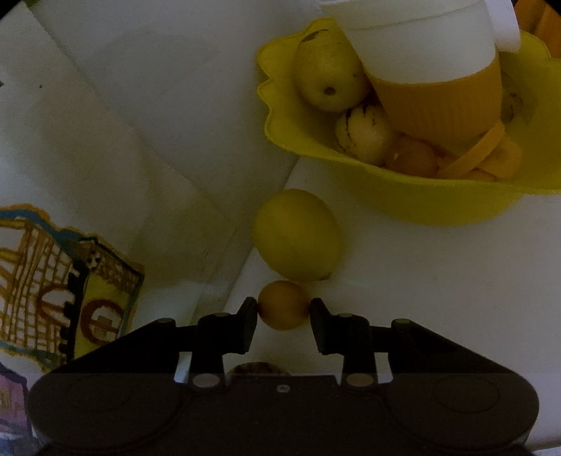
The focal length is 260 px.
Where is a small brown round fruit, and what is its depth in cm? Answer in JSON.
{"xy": [283, 303], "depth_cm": 13.6}
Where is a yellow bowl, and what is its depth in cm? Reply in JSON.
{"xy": [472, 195], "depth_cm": 7.6}
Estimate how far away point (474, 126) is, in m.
0.096
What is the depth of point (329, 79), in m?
0.128
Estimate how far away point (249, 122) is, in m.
0.160
